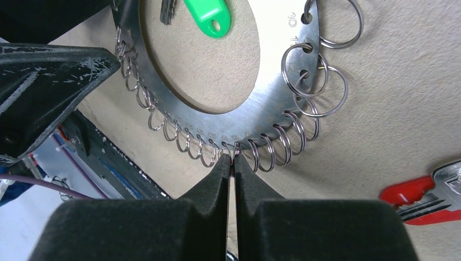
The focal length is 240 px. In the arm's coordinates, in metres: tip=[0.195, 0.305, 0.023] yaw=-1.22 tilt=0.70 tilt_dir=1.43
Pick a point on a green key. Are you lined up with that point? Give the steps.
Green key: pixel (210, 13)
Spot straight below the gripper: (240, 151)
Error right in the picture ~ -0.015 m
Error up in the picture ~ 0.082 m
Picture right, in the arm's axes = (cos(yaw), sin(yaw)) = (cos(-1.22), sin(-1.22)) = (0.344, -0.939)
Picture up, in the arm's axes = (-sin(yaw), cos(yaw)) = (0.939, 0.344)
Move = error right * picture right + error up * picture up = -0.015 * (0.344, -0.939) + 0.082 * (0.939, 0.344) = (0.072, 0.042) m
New position = tip + move = (0.195, 0.305) + (0.072, 0.042) = (0.267, 0.347) m
Distance to move = sqrt(0.072**2 + 0.042**2) = 0.083 m
Lined up (within 0.02 m)? 0.083 >= 0.02, so no
